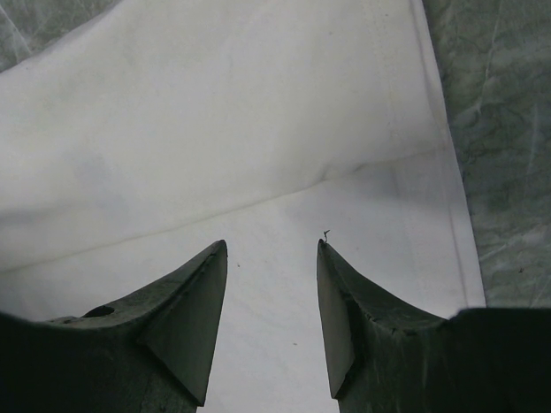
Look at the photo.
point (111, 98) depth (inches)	8
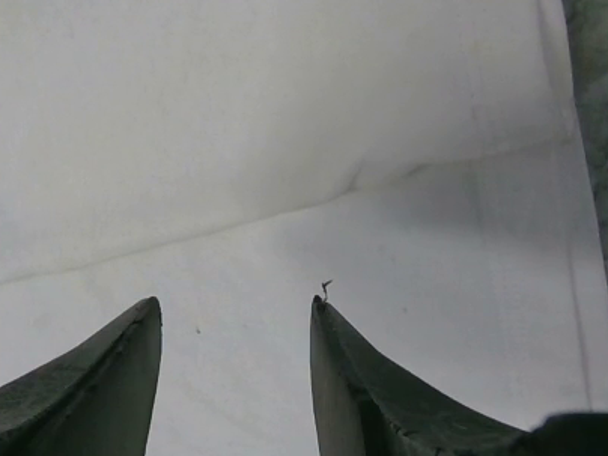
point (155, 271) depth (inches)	8
